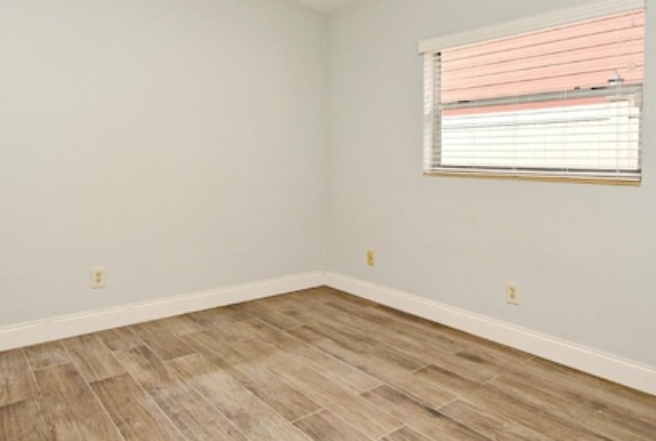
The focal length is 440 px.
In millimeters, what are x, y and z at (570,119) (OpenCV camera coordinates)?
(1334, -574, 2476)

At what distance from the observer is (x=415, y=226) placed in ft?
10.7

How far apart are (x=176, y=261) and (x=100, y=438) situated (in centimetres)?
145

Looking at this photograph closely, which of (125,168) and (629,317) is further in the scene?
(125,168)

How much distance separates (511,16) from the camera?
102 inches

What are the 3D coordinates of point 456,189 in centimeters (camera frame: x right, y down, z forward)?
(84, -22, 297)

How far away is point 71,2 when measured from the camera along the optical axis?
8.05ft

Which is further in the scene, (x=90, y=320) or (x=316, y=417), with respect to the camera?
(x=90, y=320)

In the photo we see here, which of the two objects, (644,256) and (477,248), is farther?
(477,248)

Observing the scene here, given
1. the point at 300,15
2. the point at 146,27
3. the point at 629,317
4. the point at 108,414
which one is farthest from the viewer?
the point at 300,15

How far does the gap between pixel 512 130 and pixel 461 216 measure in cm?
63

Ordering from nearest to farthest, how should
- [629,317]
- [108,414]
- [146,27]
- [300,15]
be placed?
1. [108,414]
2. [629,317]
3. [146,27]
4. [300,15]

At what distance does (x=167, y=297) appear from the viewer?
307 centimetres

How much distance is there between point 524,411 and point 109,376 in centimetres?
194

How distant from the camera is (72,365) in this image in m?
2.34

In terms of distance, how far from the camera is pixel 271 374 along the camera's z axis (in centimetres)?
232

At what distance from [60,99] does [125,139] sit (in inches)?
17.2

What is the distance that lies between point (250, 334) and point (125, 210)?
3.71 ft

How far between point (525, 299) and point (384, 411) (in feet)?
3.87

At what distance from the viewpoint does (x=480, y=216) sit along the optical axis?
2868 millimetres

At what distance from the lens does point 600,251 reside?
2395mm

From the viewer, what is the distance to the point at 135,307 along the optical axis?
2911mm

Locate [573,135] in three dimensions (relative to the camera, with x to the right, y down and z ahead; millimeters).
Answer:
(1343, -483, 2470)
